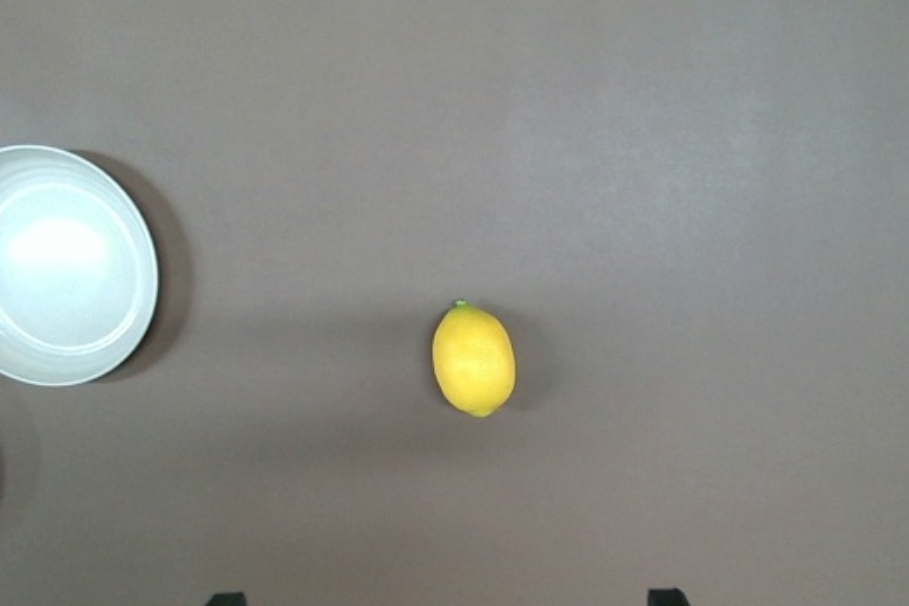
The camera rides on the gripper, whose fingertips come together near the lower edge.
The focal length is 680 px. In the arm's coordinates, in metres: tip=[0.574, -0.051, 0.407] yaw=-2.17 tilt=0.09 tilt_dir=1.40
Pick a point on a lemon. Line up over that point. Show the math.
Lemon: pixel (473, 351)
Spot straight below the gripper: (515, 357)
Error right in the picture ≈ -0.030 m
Error up in the picture ≈ 0.007 m
Picture right, in the arm's axes = (cos(yaw), sin(yaw)) = (cos(-2.17), sin(-2.17)) = (-0.564, -0.826)
Picture up, in the arm's axes = (-sin(yaw), cos(yaw)) = (0.826, -0.564)
Move = error right × picture right + error up × picture up = -0.030 × (-0.564, -0.826) + 0.007 × (0.826, -0.564) = (0.023, 0.021) m
New position = tip + move = (0.574, -0.051) + (0.023, 0.021) = (0.597, -0.030) m
Length of the move = √(0.023² + 0.021²) = 0.031 m
Lined up already (within 0.02 m)? 0.031 ≥ 0.02, so no
